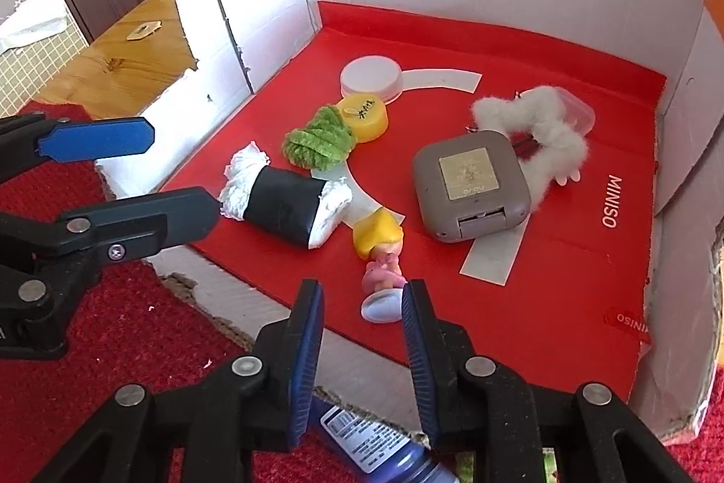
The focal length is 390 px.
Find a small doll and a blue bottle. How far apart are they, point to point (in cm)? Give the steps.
Small doll: pixel (378, 238), depth ≈ 15.7 cm
Blue bottle: pixel (381, 458), depth ≈ 10.0 cm
Difference across the image ≈ 6.4 cm
Depth difference = 15.7 − 10.0 = 5.7 cm
Straight-line distance = √(difference across the image² + depth difference²) = √(6.4² + 5.7²) = 8.6 cm
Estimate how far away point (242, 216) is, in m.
0.174
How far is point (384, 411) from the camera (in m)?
0.089
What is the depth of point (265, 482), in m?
0.118
